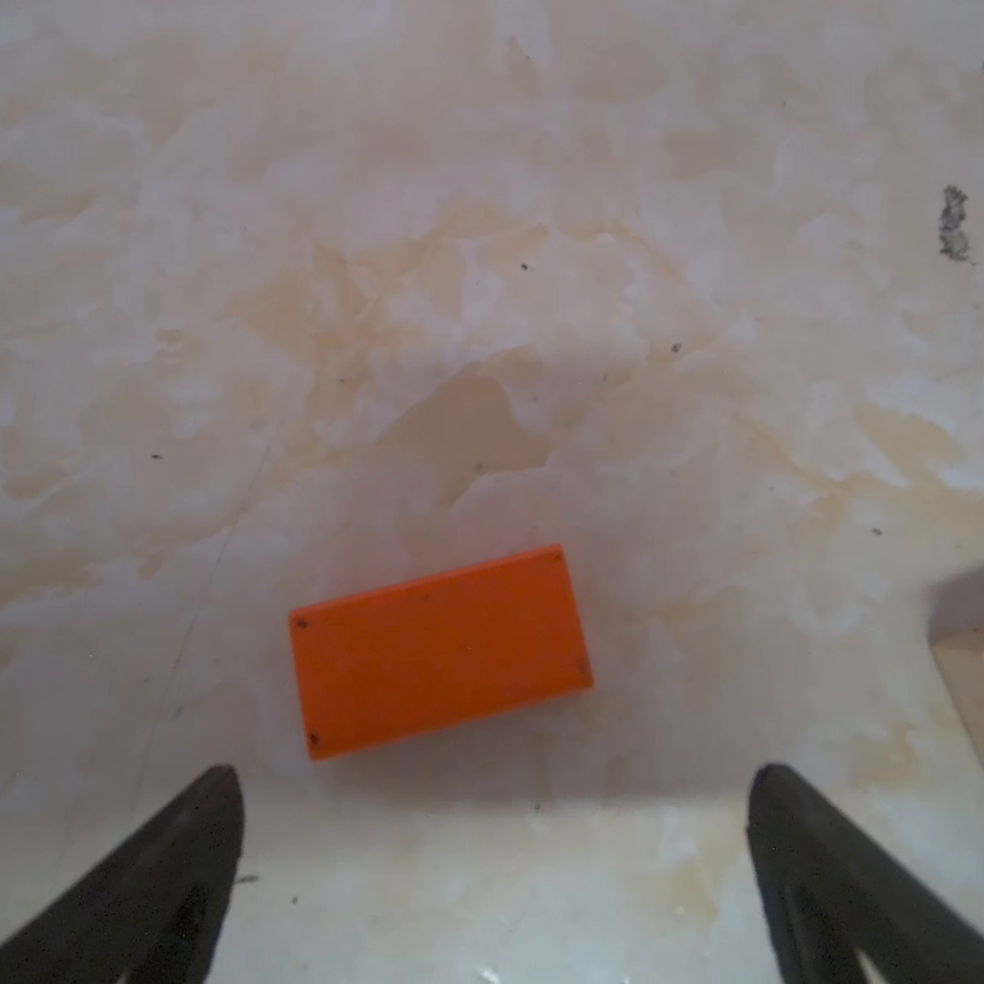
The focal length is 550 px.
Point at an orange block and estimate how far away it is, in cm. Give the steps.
Pixel: (439, 650)
Edge pixels: (298, 687), (579, 617)
Apparent size = sqrt((579 - 298)**2 + (687 - 617)**2) = 290 px
Actual size ~ 6.1 cm
Distance from the camera = focal length * actual size / apparent size = 550 * 6.1 / 290 = 11.6 cm
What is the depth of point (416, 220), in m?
0.15
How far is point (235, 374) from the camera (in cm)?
14.1
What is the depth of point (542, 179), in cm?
15.4
